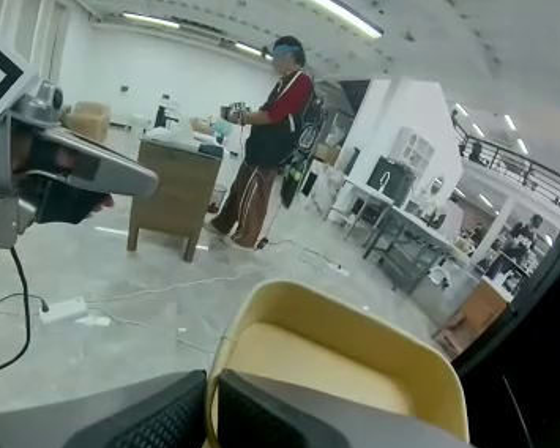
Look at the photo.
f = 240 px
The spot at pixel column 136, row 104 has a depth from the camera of 488.8 cm.
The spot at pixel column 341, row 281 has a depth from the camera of 228.8 cm.
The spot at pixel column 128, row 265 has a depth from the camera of 126.0 cm.
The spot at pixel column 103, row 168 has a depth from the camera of 15.2 cm.
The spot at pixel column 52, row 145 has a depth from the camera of 12.5 cm.
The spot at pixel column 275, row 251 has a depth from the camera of 226.6 cm.
